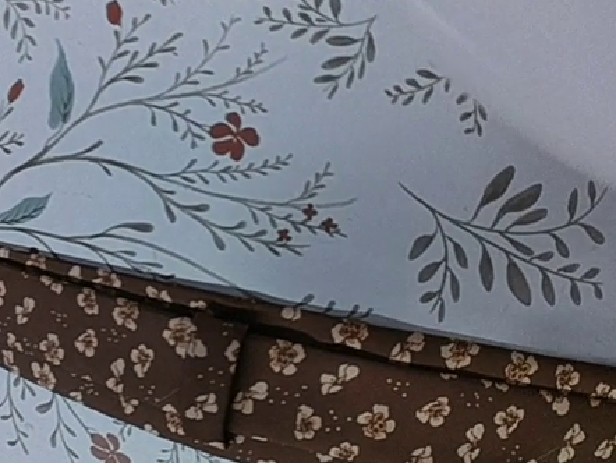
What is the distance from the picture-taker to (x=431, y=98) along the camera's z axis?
0.13 metres

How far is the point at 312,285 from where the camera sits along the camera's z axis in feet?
0.45

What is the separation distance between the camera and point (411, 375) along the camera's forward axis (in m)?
0.13

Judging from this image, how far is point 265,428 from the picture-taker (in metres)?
0.14

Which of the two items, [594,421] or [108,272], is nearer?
[594,421]

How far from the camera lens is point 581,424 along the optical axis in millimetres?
119

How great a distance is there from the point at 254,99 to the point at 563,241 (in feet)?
0.32

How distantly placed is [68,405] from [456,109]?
17.1 centimetres

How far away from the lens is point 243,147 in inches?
5.41

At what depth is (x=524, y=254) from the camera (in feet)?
0.41

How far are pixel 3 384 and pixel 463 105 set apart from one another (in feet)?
0.67

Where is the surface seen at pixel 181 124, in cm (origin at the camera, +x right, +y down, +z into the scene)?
(-3.8, -3.3, 14.0)

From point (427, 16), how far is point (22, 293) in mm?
164

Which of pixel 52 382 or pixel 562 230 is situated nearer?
pixel 562 230

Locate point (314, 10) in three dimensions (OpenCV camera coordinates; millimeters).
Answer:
(2, -65, 130)

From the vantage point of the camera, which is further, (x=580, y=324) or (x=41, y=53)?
(x=41, y=53)

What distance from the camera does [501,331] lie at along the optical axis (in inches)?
5.08

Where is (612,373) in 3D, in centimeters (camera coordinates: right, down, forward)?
(9.3, 4.1, 12.0)

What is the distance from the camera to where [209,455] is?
0.492ft

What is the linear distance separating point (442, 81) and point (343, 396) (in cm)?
9.4

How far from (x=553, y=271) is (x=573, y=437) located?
0.169 feet
